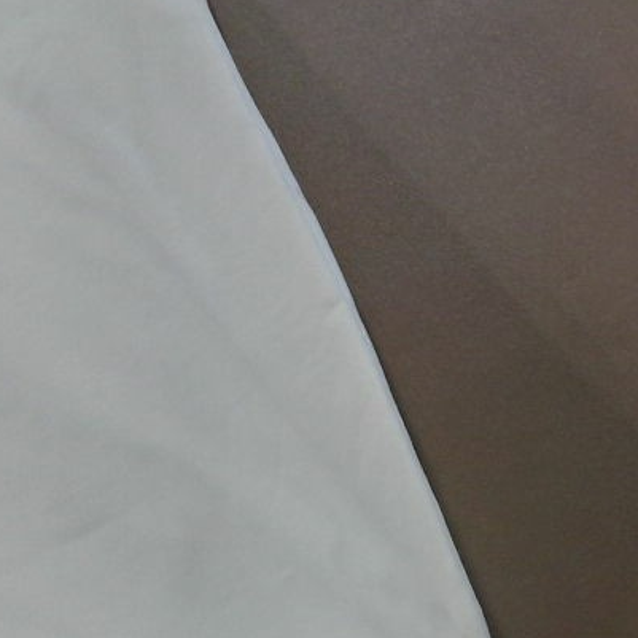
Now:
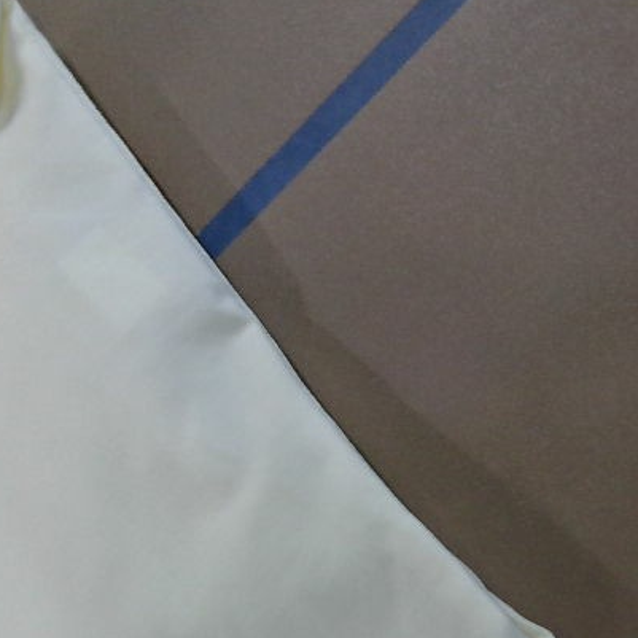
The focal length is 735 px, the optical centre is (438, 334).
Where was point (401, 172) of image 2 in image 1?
out of view
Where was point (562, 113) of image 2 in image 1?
out of view
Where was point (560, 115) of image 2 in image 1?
out of view
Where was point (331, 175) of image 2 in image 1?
out of view
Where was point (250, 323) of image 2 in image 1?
out of view
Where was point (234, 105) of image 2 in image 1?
out of view
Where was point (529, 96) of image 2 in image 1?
out of view
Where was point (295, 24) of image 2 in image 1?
out of view
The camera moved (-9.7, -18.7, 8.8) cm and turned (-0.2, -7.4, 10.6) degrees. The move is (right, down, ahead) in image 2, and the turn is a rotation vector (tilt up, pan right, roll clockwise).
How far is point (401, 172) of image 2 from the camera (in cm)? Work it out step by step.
Match in image 1: out of view, so can't triangulate
Depth ≈ 19.4 cm
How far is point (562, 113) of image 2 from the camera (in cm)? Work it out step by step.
Match in image 1: out of view, so can't triangulate
Depth ≈ 18.1 cm
